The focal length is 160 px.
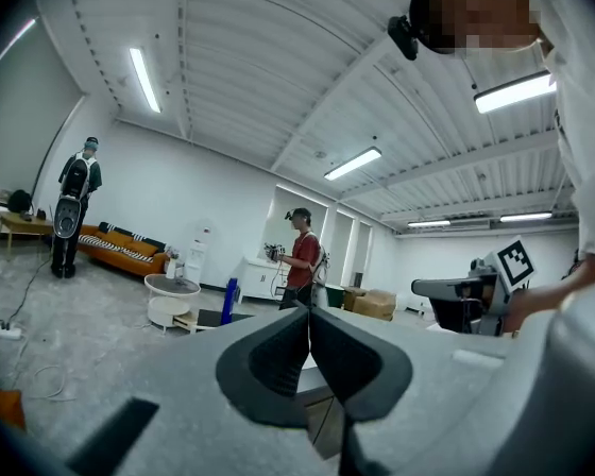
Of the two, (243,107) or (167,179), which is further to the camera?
(167,179)

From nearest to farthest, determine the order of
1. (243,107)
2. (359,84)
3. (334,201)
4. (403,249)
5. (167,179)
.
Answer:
(359,84)
(243,107)
(167,179)
(334,201)
(403,249)

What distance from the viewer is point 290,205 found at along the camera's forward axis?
3.777 metres

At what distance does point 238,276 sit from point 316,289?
6.856 feet

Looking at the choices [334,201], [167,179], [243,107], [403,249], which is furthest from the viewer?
[403,249]

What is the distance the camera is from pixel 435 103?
1031 mm

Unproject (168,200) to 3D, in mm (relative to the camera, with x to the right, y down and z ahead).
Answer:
(-2537, -703, 2653)

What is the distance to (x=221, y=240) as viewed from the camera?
3098 millimetres

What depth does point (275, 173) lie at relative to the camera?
11.071 feet

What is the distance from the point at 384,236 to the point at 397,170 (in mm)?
3135

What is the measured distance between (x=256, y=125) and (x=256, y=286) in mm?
2791

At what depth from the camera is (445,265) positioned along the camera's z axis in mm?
3718

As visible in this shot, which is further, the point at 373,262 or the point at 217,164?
the point at 373,262

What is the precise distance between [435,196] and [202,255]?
4.854 metres

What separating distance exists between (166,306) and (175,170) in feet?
8.954

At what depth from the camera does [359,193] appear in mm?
3435

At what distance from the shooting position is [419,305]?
4141 mm

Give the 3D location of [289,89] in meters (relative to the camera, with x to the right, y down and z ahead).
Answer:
(-0.125, -1.761, 1.481)

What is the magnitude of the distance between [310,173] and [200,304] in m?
3.289

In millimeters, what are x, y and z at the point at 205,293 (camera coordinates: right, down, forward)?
(-1690, 1032, 2692)

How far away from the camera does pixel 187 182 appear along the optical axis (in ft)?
9.193

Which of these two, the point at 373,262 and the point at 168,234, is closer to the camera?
the point at 168,234

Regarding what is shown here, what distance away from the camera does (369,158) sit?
191.0cm
